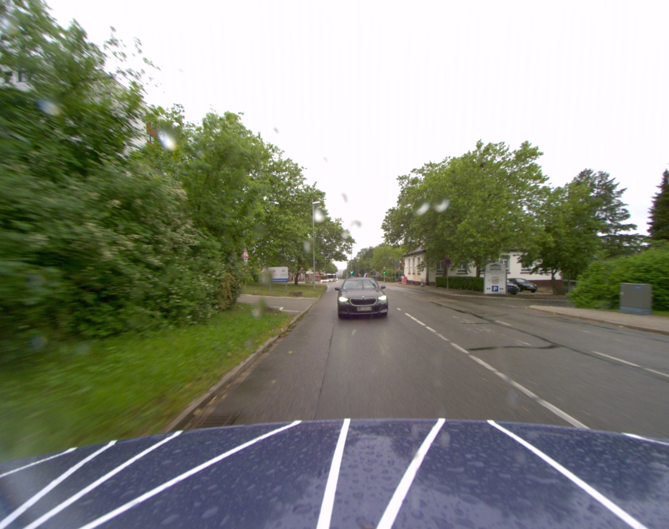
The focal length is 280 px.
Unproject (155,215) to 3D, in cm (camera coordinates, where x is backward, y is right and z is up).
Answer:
(-673, -409, 112)

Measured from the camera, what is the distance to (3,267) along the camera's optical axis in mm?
3835

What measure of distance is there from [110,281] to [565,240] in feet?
80.1

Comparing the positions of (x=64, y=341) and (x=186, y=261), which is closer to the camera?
(x=64, y=341)

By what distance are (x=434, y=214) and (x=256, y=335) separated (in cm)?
1998

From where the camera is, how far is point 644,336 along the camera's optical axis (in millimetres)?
6961

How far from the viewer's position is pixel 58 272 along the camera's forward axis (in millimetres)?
4908

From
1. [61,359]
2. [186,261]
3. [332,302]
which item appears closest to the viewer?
[61,359]

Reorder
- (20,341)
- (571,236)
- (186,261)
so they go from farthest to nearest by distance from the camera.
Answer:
(571,236) → (186,261) → (20,341)

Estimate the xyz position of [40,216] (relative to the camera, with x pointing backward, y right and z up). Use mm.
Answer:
(-4514, -4428, 708)

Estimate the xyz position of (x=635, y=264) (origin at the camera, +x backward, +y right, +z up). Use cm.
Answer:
(-1022, 1164, -3)

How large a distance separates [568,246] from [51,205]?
25.1 metres

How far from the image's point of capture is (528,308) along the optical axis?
544 inches

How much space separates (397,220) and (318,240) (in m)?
14.2

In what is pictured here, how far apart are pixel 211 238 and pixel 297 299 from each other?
10393 millimetres

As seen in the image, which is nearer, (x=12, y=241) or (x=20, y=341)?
(x=20, y=341)

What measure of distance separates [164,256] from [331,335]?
482cm

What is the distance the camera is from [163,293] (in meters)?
6.69

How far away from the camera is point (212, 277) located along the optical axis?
342 inches

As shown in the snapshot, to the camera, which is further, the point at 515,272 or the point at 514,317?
the point at 515,272

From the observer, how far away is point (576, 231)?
65.3 ft

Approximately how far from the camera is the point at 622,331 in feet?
24.9

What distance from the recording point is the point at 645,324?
8073 millimetres
